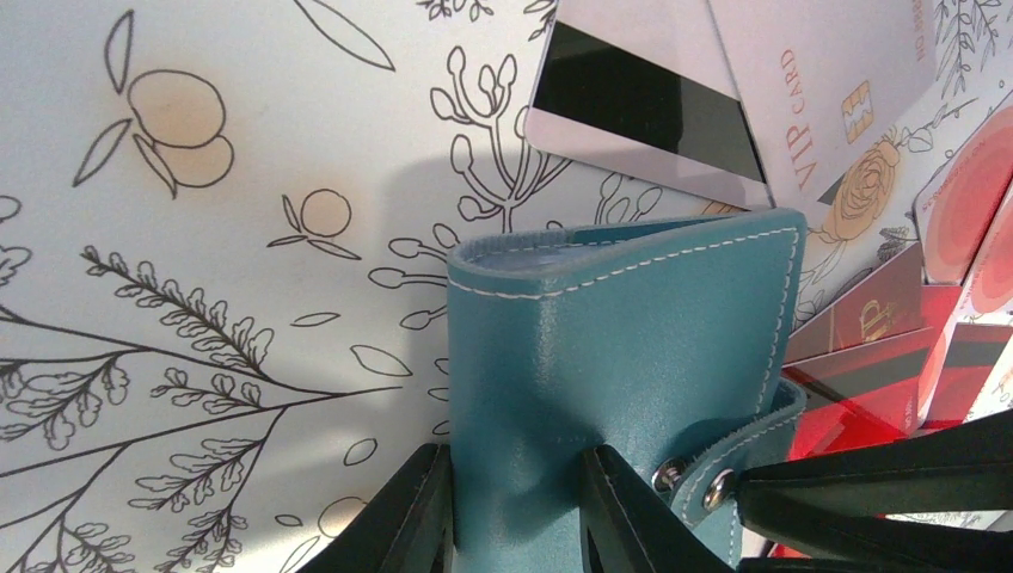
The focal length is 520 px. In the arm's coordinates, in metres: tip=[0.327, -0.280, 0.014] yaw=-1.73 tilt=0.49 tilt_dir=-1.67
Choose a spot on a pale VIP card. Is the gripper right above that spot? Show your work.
Pale VIP card: pixel (832, 60)
Spot straight below the gripper: (518, 471)
Error right in the picture ≈ 0.076 m
Error up in the picture ≈ 0.068 m
Picture right, in the arm's axes = (cos(yaw), sin(yaw)) = (cos(-1.73), sin(-1.73)) = (-0.159, -0.987)
Picture up, in the arm's axes = (-sin(yaw), cos(yaw)) = (0.987, -0.159)
Move = error right × picture right + error up × picture up = 0.076 × (-0.159, -0.987) + 0.068 × (0.987, -0.159) = (0.055, -0.086) m
Target = tip + move = (0.327, -0.280) + (0.055, -0.086) = (0.382, -0.366) m
Length of the move = √(0.055² + (-0.086)²) = 0.102 m
Lined up (within 0.02 m)? 0.102 ≥ 0.02, so no
